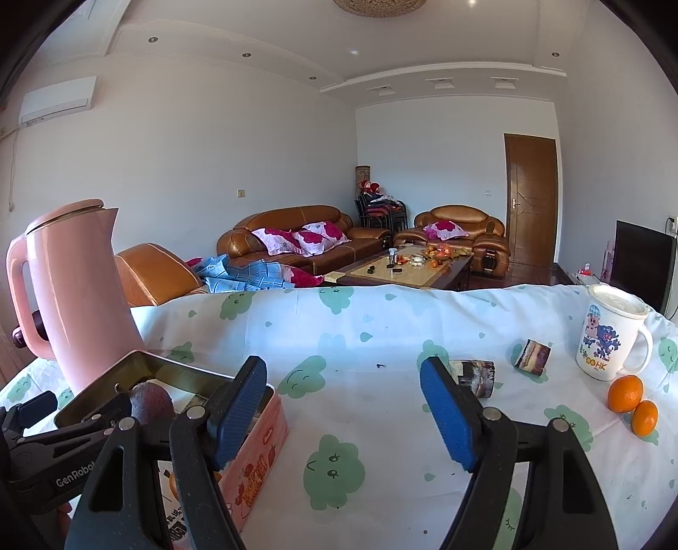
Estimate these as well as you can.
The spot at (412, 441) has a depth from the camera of eighteen centimetres.
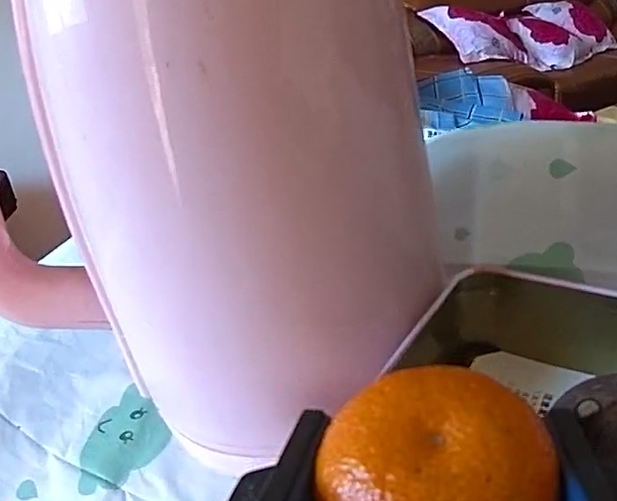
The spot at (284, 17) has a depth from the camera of thirteen centimetres.
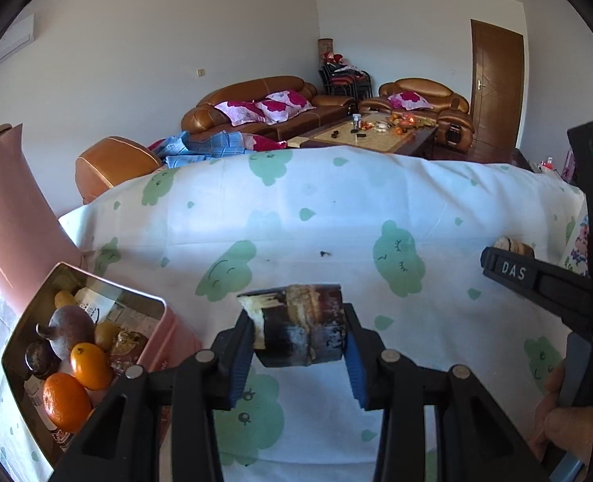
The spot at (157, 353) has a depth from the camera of eleven centimetres.
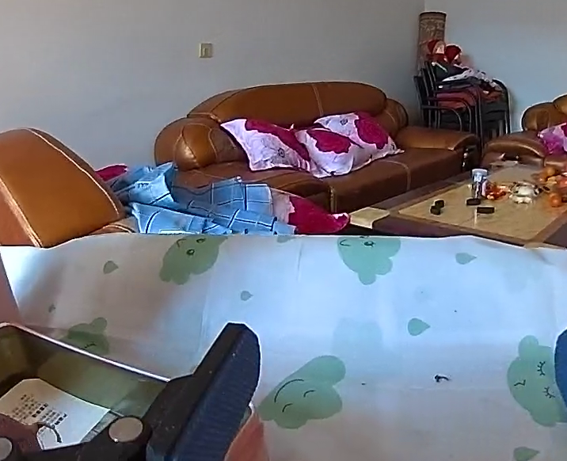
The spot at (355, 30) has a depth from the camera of three hundred sixty-five centimetres.
